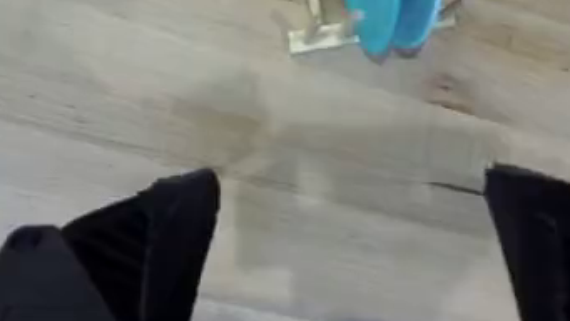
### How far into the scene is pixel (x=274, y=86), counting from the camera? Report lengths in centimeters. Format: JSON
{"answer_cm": 45.2}

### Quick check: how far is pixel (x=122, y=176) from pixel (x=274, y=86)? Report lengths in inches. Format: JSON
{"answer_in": 4.9}

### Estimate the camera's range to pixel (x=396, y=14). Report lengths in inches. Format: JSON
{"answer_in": 13.8}

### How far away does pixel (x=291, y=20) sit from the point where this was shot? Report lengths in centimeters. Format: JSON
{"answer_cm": 45.2}

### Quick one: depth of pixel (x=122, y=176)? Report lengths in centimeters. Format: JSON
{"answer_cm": 44.4}

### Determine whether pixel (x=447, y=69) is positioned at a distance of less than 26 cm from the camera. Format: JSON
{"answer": false}

